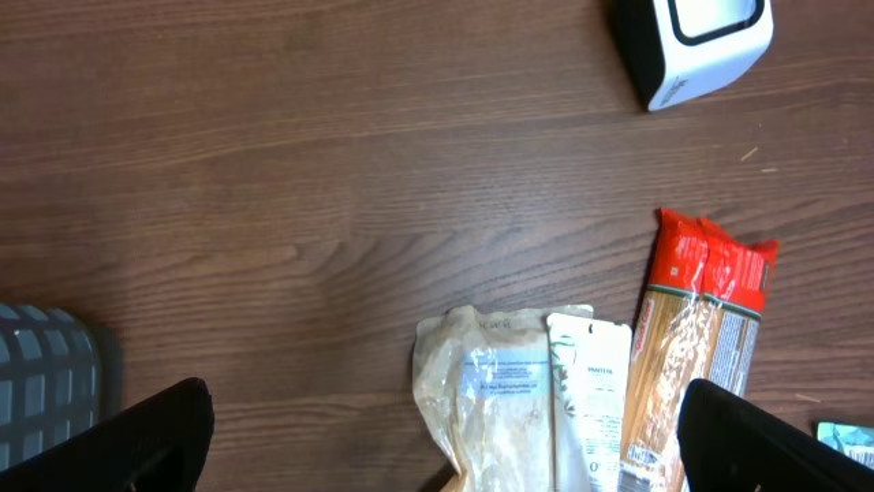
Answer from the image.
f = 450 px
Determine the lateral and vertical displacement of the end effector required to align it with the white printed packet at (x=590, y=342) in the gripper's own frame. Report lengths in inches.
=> 4.6 in to the right; 5.5 in down.
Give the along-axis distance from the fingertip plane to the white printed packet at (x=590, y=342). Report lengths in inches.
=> 7.9 in.
